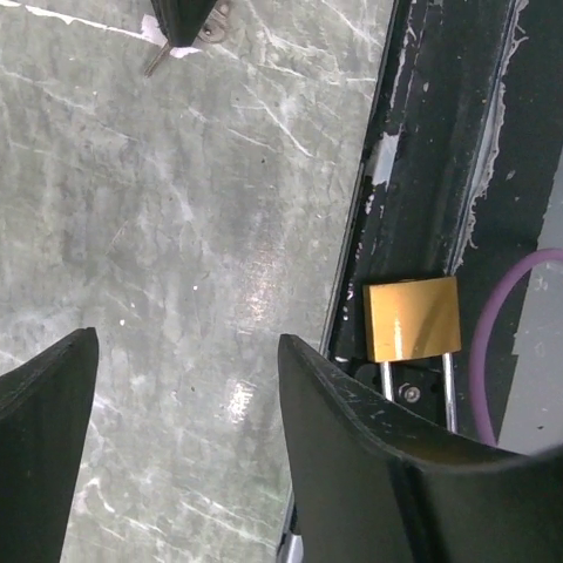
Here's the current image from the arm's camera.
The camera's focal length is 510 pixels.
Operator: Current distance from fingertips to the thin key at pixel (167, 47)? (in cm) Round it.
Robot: ~18 centimeters
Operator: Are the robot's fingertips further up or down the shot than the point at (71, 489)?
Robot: Up
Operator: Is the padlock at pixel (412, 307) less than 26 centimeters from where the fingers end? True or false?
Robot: True
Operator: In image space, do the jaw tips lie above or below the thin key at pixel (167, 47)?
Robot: Below
